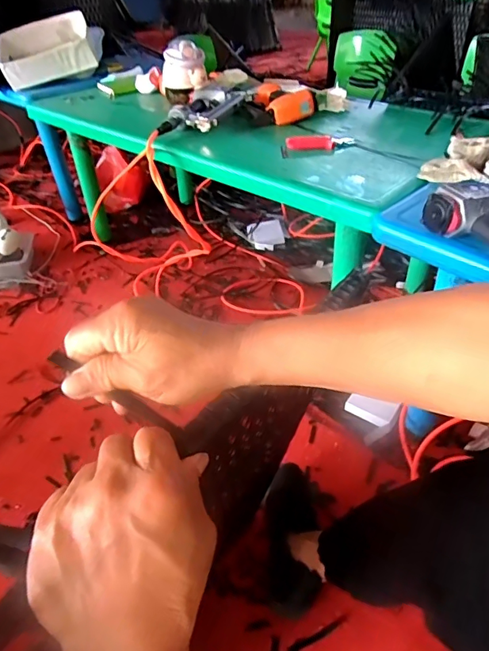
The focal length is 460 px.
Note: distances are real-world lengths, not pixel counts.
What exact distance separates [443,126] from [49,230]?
56.76 inches

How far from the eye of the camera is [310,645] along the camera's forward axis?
2.374ft

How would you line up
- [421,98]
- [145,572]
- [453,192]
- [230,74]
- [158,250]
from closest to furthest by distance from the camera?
[145,572]
[453,192]
[421,98]
[230,74]
[158,250]

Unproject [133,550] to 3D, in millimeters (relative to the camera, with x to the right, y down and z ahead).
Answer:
(-49, 100, 206)

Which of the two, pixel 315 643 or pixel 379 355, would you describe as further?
pixel 315 643

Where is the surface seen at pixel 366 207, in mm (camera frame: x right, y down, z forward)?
(207, -201, 779)

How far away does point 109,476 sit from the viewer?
0.222m

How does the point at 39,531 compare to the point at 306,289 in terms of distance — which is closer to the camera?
the point at 39,531

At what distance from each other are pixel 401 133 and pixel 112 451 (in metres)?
0.996

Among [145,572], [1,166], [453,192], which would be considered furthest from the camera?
[1,166]

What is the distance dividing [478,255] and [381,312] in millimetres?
450

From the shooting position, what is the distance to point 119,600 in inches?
7.91

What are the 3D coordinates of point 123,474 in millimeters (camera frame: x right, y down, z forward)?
(-58, 72, 223)

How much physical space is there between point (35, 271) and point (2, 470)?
30.73 inches

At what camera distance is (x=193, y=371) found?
258mm

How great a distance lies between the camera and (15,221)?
5.924ft

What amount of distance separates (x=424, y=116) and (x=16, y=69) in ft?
4.086

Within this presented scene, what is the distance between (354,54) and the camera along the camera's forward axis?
2.112 meters

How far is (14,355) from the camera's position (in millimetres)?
1266

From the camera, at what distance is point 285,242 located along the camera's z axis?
1.608 metres

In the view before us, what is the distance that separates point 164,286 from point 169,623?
1272 mm

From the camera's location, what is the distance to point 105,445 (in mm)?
250

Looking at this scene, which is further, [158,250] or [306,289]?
[158,250]
